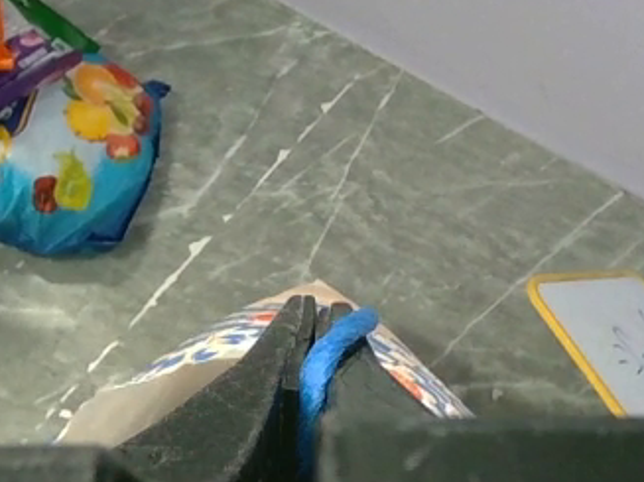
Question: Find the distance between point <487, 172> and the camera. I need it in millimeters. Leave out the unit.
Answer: 711

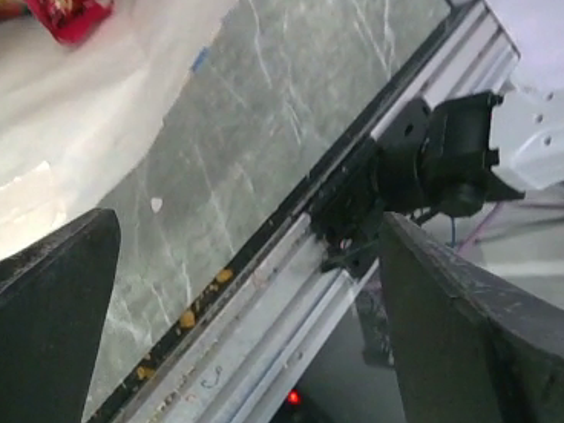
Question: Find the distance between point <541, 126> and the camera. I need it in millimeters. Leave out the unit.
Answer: 405

